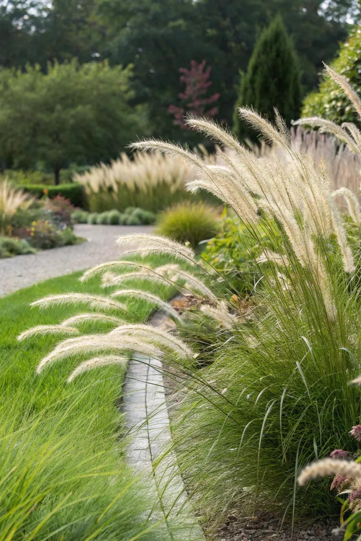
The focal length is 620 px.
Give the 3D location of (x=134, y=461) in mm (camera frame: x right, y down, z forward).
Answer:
(-174, 727, 2329)

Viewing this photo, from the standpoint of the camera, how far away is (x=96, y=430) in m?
2.42

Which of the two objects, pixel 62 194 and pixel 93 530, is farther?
pixel 62 194

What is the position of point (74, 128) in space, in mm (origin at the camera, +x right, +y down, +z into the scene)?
(-4162, -5607, 24363)

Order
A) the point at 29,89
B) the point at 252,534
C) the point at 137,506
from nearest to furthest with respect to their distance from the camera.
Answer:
the point at 137,506 < the point at 252,534 < the point at 29,89

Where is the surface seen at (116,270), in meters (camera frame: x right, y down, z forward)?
(-0.31, 0.00, 2.98)

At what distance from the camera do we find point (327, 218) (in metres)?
2.03

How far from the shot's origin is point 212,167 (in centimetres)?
210

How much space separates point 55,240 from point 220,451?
9.46 m

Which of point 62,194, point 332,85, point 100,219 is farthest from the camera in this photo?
point 62,194

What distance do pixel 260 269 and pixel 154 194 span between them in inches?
492

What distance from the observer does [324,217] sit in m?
2.03

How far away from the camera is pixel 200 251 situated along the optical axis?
8665mm

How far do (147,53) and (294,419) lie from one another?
34.0 metres

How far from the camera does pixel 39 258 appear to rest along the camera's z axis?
9.74m

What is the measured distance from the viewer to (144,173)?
14768 millimetres

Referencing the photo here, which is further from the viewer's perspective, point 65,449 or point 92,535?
point 65,449

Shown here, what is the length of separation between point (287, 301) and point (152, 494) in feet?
2.85

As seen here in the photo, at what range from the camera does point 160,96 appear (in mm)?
34060

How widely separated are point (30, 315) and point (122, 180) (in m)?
11.6

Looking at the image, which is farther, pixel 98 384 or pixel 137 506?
pixel 98 384

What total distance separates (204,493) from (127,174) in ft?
45.5

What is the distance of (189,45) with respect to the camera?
3306cm
